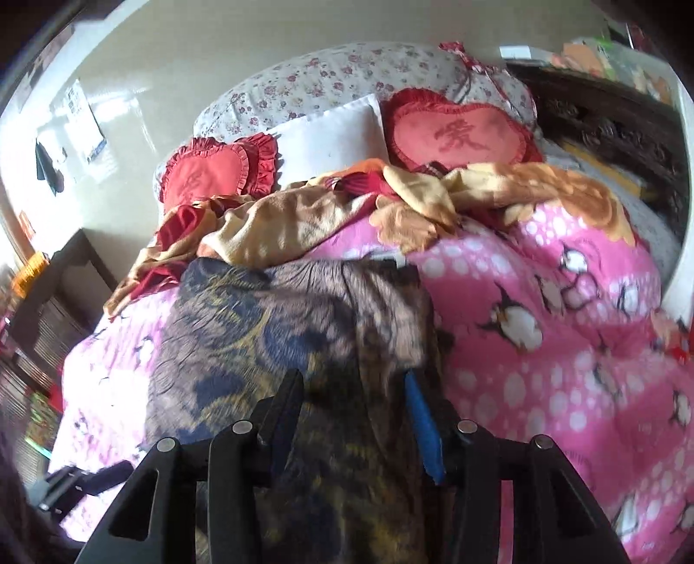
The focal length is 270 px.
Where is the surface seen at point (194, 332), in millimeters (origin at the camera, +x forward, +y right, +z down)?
(179, -118, 19)

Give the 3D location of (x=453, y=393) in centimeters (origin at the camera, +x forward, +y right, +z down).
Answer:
(16.0, 6.8, 5.6)

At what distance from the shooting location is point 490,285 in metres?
0.188

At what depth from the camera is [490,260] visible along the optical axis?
202mm

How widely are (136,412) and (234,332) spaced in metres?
0.198

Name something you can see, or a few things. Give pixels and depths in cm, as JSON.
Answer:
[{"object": "white pillow", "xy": [334, 135], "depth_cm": 53.9}, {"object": "garment", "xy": [260, 339], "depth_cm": 15.7}]

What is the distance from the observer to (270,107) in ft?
1.896

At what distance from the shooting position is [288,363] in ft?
0.465

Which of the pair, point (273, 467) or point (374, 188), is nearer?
point (273, 467)

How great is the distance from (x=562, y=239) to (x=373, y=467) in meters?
0.348

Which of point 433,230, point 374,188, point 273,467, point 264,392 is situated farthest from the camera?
point 374,188

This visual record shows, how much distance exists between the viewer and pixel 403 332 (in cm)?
14.0

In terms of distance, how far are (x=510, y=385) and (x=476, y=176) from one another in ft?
0.922

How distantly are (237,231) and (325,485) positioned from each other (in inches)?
10.32

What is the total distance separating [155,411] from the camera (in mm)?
147

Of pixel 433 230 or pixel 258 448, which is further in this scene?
pixel 433 230

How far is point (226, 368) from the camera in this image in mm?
151

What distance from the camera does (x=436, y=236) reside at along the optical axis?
234 millimetres
